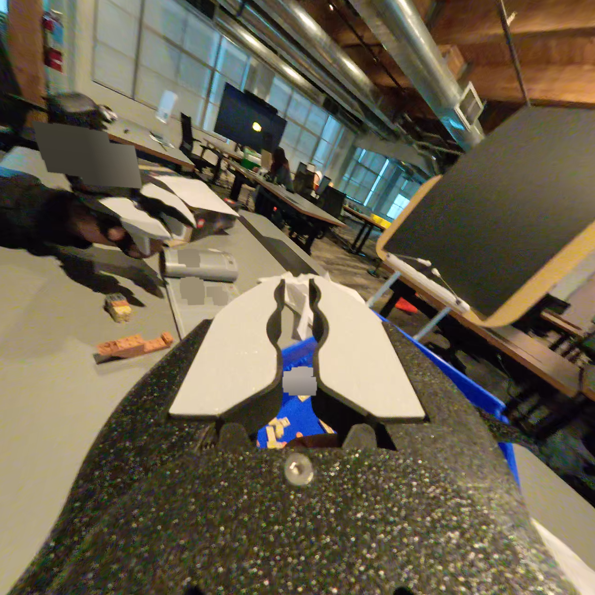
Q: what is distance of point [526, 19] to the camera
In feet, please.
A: Looks like 8.4 ft.
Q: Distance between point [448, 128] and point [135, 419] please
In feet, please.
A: Straight line: 18.6 ft.
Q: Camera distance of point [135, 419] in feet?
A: About 0.2 ft from the camera.
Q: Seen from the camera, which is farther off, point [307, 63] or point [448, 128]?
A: It would be point [307, 63].
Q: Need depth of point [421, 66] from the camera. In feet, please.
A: It's 10.0 ft away.
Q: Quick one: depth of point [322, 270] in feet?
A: It's 2.7 ft away.
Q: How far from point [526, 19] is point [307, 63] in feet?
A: Close to 12.1 ft.
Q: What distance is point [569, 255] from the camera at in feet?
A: It's 1.3 ft away.
